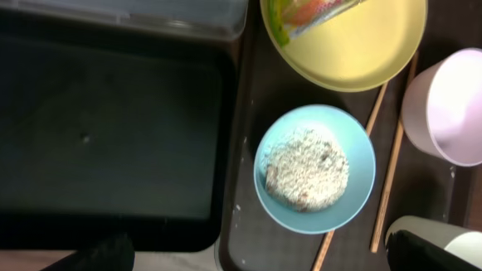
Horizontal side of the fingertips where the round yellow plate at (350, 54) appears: right
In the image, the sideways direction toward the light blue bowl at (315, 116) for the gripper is right.
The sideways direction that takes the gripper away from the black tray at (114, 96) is right.
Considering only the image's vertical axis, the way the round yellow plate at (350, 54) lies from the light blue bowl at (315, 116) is up.
